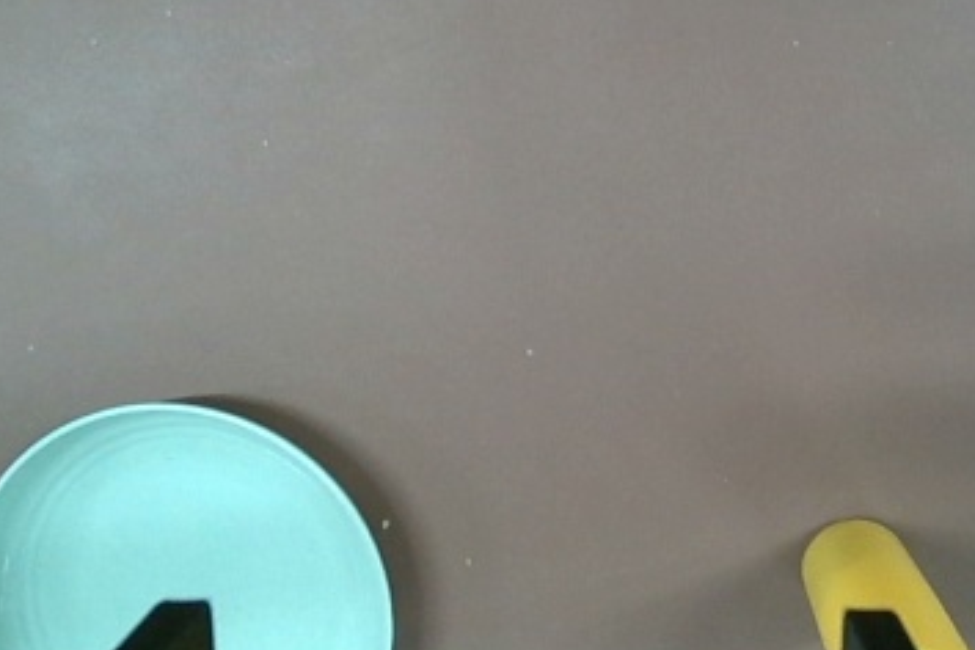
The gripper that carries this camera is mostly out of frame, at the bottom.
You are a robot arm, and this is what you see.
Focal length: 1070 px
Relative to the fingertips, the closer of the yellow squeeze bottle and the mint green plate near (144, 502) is the yellow squeeze bottle.
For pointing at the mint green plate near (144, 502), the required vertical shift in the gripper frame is down.
